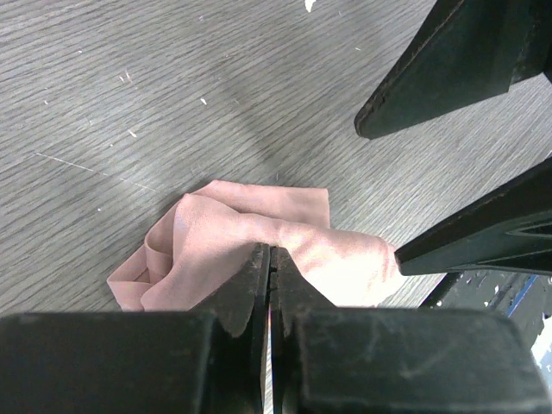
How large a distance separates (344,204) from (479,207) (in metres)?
0.10

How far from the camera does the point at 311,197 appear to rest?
0.595ft

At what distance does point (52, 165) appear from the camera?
13.6 cm

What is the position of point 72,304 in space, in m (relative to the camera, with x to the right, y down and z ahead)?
(-0.078, 0.037, 0.140)

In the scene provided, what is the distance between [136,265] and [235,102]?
3.34 inches

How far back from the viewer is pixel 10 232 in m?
0.13

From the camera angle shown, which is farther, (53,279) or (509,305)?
(509,305)

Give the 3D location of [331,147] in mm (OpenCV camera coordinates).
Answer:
(30, -32, 202)

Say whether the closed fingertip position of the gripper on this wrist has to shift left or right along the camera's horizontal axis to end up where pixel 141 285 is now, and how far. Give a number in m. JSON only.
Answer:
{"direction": "left", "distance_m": 0.049}

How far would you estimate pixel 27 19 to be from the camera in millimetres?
132

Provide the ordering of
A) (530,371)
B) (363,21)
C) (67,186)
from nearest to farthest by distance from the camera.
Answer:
(530,371) → (67,186) → (363,21)

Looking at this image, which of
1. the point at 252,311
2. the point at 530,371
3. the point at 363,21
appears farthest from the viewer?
the point at 363,21

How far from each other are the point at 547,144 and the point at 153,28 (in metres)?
0.33

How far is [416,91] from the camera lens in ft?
0.49

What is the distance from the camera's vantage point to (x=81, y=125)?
0.14 metres

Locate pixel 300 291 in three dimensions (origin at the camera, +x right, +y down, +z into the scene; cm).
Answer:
(0.6, 2.1, 9.5)

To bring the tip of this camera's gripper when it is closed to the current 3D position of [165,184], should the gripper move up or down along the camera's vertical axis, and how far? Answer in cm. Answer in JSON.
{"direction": "up", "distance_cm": 2.8}

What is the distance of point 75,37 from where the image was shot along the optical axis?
0.460 feet

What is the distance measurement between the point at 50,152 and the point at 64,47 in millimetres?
40

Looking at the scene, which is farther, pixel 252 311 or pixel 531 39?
pixel 531 39

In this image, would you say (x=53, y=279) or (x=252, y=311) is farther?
(x=53, y=279)

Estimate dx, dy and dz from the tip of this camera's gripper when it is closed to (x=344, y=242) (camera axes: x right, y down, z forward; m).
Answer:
(0.032, -0.004, 0.007)

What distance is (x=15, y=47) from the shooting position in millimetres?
131

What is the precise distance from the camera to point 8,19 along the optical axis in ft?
0.42

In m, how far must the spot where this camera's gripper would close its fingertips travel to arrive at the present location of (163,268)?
0.04

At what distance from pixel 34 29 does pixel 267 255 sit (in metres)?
0.12
